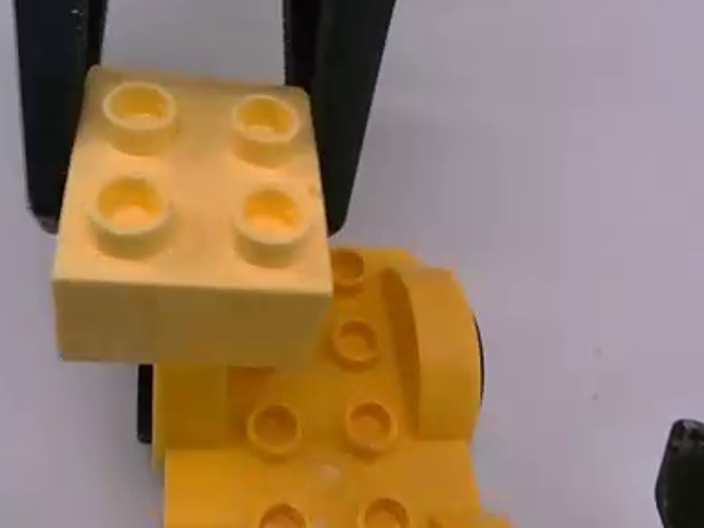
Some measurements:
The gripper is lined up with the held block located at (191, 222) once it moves one centimetre left and three centimetres up.
